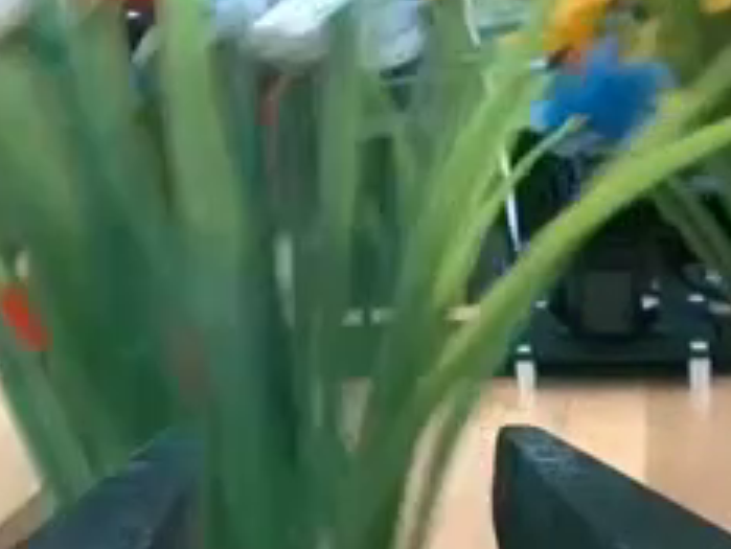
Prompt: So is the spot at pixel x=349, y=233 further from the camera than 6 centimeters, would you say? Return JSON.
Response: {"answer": true}

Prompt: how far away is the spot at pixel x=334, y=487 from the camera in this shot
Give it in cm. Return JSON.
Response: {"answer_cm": 14.1}

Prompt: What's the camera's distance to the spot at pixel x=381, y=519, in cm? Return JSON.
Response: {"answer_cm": 14.3}

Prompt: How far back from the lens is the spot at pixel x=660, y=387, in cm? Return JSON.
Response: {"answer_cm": 66.8}

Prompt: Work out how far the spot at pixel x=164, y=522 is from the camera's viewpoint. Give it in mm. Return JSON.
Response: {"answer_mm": 78}

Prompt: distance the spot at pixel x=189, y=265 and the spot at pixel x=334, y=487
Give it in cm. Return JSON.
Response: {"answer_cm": 3.7}

